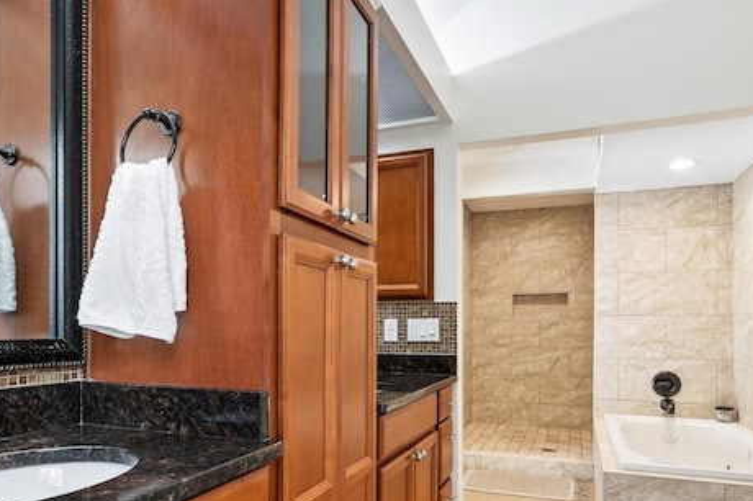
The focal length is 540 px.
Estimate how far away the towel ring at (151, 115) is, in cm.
115.4
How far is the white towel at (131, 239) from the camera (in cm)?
111.0
